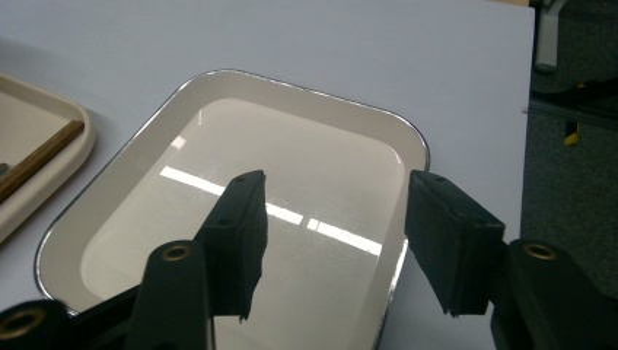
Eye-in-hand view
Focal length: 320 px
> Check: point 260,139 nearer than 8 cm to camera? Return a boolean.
false
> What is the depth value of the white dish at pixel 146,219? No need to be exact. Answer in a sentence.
The z-distance from the camera to the white dish at pixel 146,219 is 17 cm.
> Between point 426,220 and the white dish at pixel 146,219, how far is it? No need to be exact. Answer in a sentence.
The vector from the white dish at pixel 146,219 to point 426,220 has a length of 14 cm.
